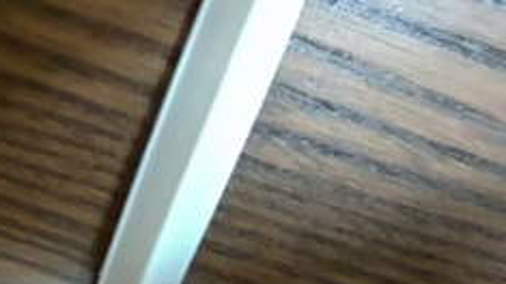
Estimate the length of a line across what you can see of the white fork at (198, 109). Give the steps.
Actual size ≈ 1.1 cm
Edge pixels: (166, 97), (248, 129)
Apparent size = √((248 - 166)² + (129 - 97)²) = 88 px
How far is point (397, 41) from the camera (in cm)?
8.4
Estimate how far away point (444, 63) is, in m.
0.085
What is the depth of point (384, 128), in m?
0.087
